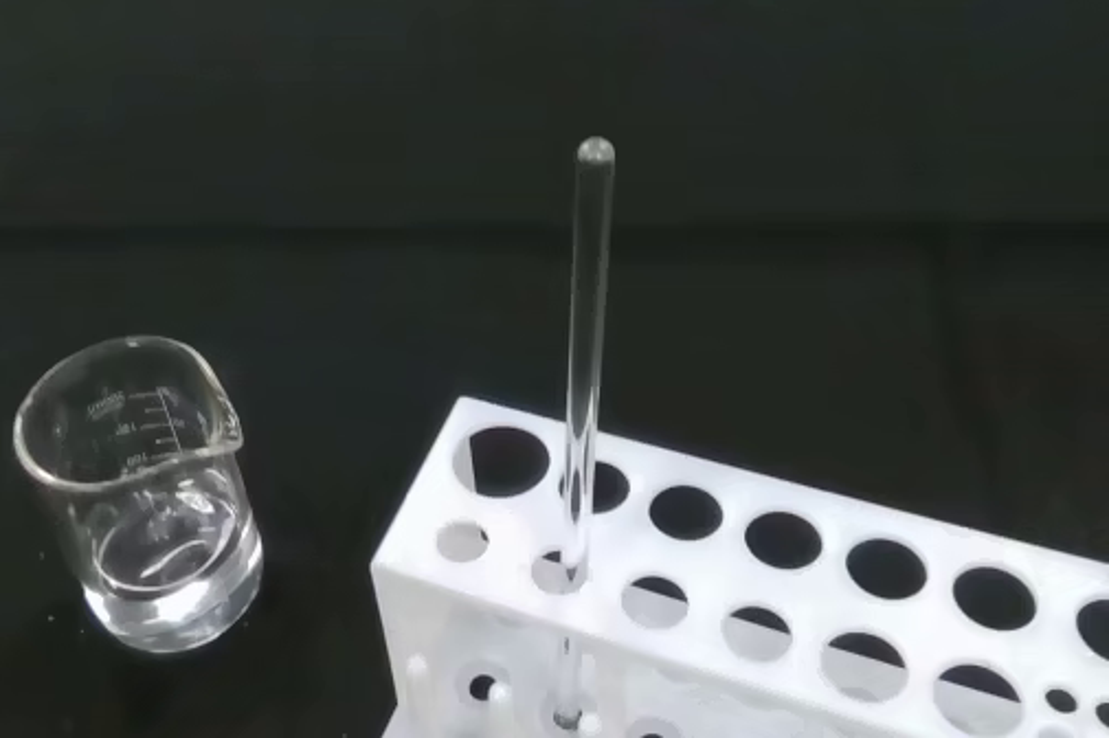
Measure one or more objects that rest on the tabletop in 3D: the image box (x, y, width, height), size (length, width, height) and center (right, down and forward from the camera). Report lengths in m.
1. glass beaker: [13, 336, 248, 316], [0.068, 0.066, 0.098], [-0.143, 0.046, 0.472] m

